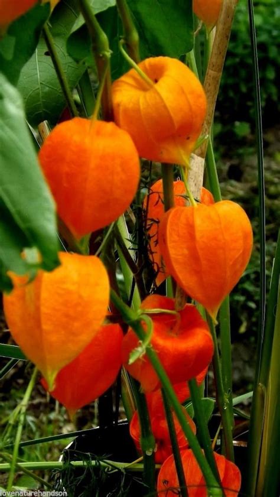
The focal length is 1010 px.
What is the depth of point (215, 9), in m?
0.545
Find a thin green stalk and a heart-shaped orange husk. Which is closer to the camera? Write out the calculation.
Thin green stalk: at (171, 395), depth ≈ 45.6 cm
Heart-shaped orange husk: at (58, 311), depth ≈ 39.3 cm
Comparison: 39.3 < 45.6
Answer: heart-shaped orange husk
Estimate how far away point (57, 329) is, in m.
0.394
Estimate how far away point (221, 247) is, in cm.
46.4
